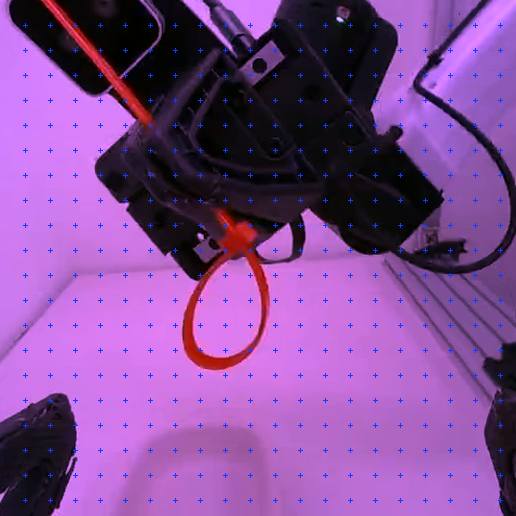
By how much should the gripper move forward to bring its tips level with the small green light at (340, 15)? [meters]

Along the gripper's pointing direction, the small green light at (340, 15) lies ahead of the fingertips by 0.187m.

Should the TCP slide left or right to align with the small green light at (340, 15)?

Horizontally, the small green light at (340, 15) is offset from the gripper to the right.

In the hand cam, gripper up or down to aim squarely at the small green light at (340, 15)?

To face the small green light at (340, 15) head-on, the arm should shift in its camera frame up.

